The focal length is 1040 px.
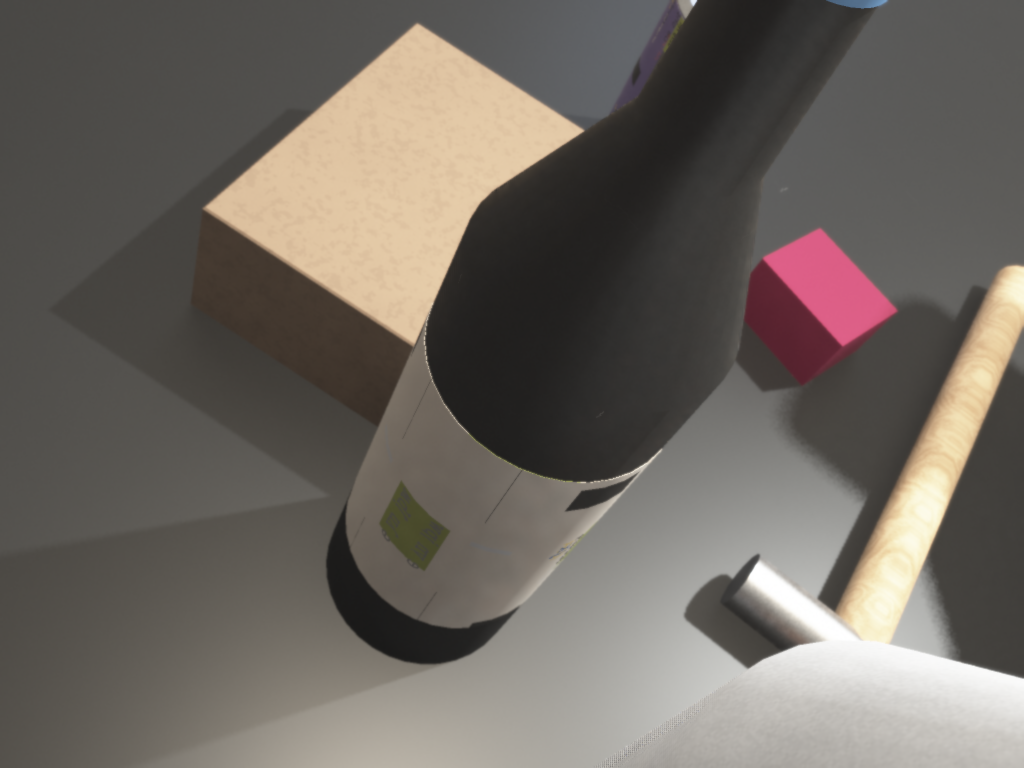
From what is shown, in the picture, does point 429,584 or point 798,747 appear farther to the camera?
point 429,584

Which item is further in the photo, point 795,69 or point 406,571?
point 406,571

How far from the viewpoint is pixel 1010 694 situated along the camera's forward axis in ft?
0.431

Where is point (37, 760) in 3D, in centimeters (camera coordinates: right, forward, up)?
(-15.1, 33.1, -12.0)

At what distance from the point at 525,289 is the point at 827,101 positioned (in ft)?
1.693

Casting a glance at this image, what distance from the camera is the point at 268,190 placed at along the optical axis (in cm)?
40.6

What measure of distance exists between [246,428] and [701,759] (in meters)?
0.304

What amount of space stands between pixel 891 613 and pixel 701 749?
32.5 cm

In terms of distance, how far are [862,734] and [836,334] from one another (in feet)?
1.296

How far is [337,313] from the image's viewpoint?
15.62 inches

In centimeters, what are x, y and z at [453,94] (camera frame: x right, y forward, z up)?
(-2.6, 47.1, 13.1)

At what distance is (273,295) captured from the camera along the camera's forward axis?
1.339 feet

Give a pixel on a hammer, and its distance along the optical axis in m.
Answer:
(905, 505), 0.480 m

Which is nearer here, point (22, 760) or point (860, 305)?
point (22, 760)

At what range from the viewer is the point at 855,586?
0.451m

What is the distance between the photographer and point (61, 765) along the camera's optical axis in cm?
33.2

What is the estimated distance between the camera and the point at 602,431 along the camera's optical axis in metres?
0.250

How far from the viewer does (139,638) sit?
36.1cm
